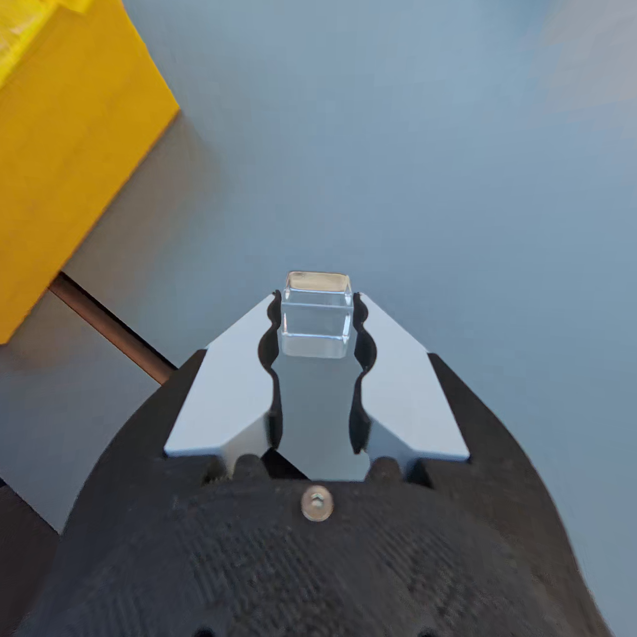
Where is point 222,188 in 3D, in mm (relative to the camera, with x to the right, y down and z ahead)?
(-84, -113, 233)

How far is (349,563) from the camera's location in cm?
4.3

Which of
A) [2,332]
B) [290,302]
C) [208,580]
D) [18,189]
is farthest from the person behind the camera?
[2,332]

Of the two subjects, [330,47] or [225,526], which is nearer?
[225,526]

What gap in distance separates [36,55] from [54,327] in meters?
0.197

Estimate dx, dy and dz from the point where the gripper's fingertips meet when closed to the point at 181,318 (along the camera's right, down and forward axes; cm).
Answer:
(-11.8, 1.5, 7.8)

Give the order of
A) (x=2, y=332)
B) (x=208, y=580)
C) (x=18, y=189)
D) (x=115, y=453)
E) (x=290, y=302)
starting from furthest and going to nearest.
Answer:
(x=2, y=332) → (x=18, y=189) → (x=290, y=302) → (x=115, y=453) → (x=208, y=580)

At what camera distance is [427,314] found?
0.702 feet

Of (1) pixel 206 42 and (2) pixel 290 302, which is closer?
(2) pixel 290 302

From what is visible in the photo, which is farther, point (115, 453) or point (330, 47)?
point (330, 47)

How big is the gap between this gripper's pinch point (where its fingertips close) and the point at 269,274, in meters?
0.088

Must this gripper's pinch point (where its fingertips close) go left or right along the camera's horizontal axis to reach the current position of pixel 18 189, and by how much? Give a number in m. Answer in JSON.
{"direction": "left", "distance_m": 0.195}

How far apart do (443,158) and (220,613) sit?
10.89 inches

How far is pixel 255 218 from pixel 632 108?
1.015ft

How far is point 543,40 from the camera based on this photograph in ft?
0.711

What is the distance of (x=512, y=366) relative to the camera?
206 millimetres

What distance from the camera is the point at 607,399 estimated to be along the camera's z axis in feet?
0.652

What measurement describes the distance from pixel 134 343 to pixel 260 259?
0.143 metres

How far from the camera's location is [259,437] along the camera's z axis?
70 millimetres

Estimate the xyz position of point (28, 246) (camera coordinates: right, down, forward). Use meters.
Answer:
(-0.219, -0.054, 0.201)

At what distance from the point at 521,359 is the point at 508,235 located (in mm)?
98

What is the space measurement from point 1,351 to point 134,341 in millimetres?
117

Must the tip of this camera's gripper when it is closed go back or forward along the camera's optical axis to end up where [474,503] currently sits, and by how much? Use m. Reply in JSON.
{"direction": "back", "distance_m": 0.099}

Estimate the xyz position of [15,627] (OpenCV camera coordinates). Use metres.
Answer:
(-0.234, 0.238, 0.206)

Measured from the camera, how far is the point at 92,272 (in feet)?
0.783

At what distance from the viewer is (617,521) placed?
7.63 inches

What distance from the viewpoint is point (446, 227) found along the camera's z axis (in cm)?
21.6
